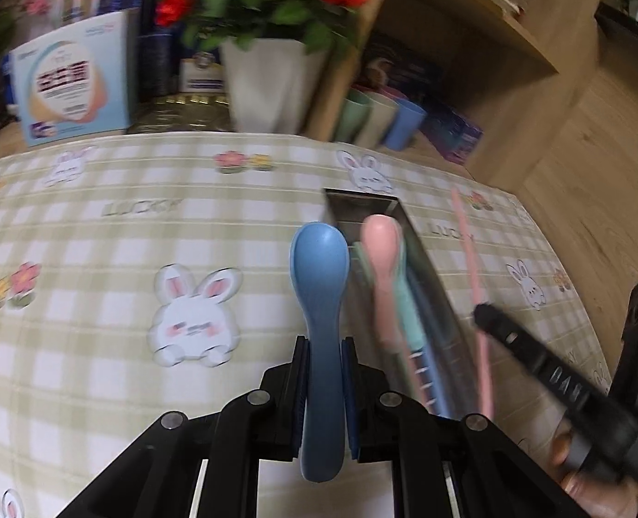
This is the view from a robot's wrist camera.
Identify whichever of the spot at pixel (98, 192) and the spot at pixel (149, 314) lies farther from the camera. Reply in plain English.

The spot at pixel (98, 192) lies farther out.

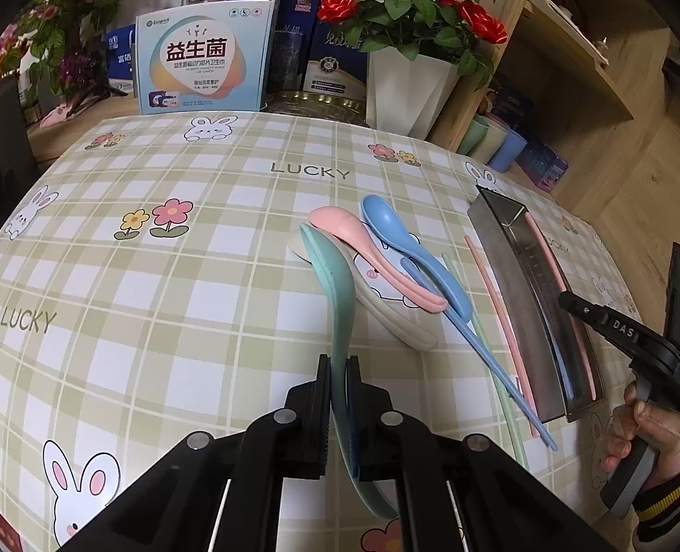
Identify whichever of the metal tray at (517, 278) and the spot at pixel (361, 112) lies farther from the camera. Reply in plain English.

The spot at pixel (361, 112) lies farther out.

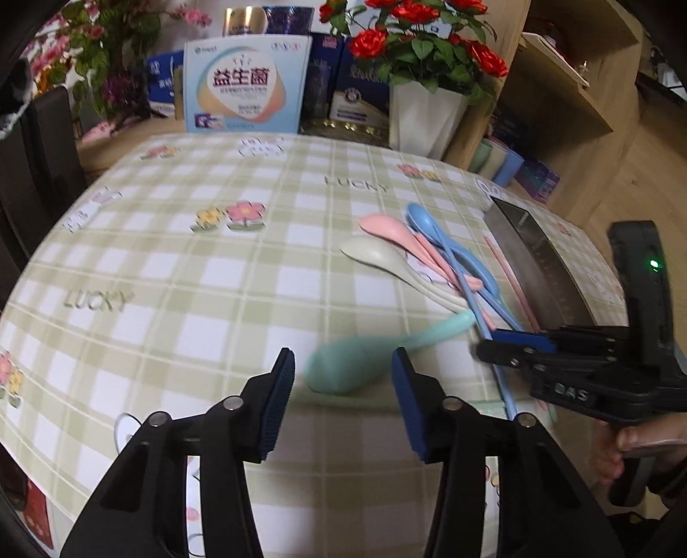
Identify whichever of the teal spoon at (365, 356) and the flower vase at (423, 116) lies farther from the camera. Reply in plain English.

The flower vase lies farther out.

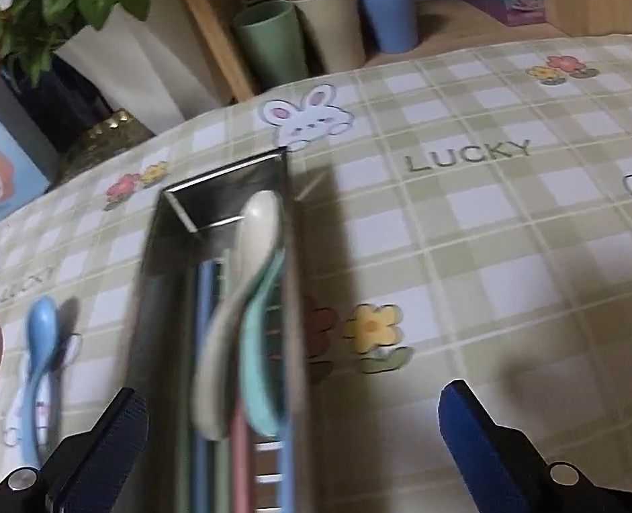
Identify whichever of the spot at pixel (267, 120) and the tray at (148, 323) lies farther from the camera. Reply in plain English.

The spot at pixel (267, 120) lies farther out.

